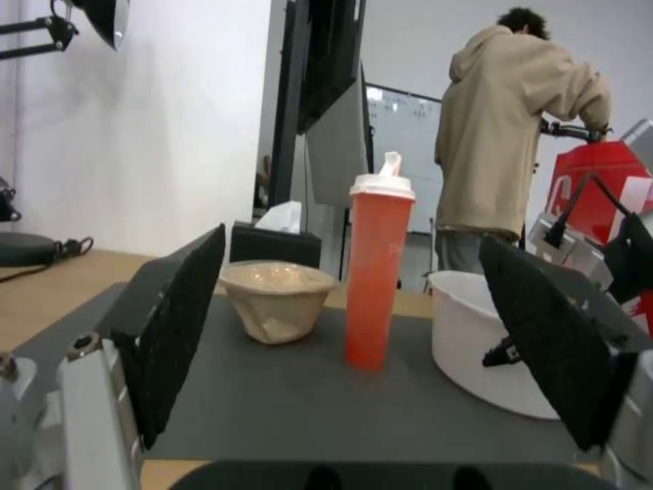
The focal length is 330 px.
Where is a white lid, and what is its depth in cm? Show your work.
Position in the image: (377, 184)
Edge pixels: (354, 183), (410, 188)
Apparent size = √((410 - 354)² + (188 - 183)²) = 56 px
True size ≈ 7.1 cm
Depth = focal length × true size / apparent size = 330 × 7.1 / 56 = 41.8 cm
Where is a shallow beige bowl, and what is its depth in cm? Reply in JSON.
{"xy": [277, 297], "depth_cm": 42.3}
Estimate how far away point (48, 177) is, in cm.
76.6
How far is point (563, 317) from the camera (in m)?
0.084
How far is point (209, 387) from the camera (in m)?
0.345
